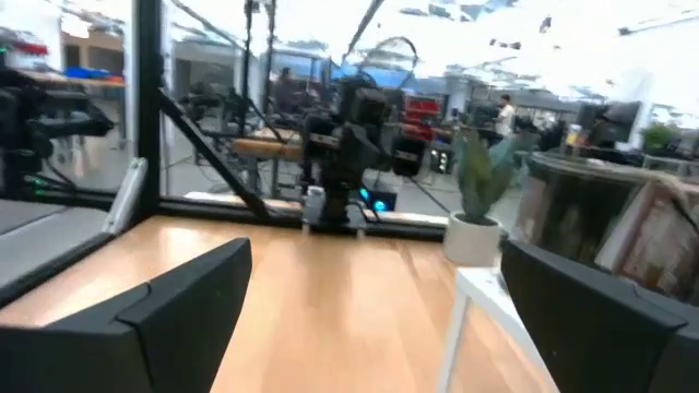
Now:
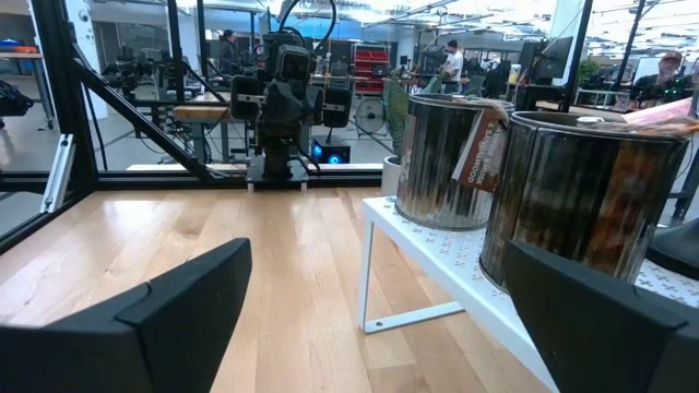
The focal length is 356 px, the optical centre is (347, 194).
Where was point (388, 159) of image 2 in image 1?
[455, 216]
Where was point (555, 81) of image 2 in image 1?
[618, 145]
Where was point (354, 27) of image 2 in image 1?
[407, 78]
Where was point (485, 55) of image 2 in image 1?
[538, 113]
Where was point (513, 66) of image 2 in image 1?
[572, 126]
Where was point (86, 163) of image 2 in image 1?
[151, 187]
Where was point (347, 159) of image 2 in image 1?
[393, 207]
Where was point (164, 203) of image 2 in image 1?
[219, 236]
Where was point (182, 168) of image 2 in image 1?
[240, 201]
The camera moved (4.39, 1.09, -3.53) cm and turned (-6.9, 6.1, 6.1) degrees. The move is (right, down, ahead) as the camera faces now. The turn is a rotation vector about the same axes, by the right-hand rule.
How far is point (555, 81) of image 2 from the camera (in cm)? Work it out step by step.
In image 1: (618, 145)
Lens distortion: small
With the camera's turn undone = (618, 145) rotated by (6.9, -6.1, -6.1) degrees = (560, 80)
Parallax in x = 560 - 555 = 5 px, too small to triangulate
Depth ≈ 379.6 cm
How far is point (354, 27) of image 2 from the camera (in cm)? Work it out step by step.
In image 1: (407, 78)
Lens distortion: small
With the camera's turn undone = (407, 78) rotated by (6.9, -6.1, -6.1) degrees = (355, 26)
Parallax in x = 355 - 354 = 1 px, too small to triangulate
Depth ≈ 502.3 cm
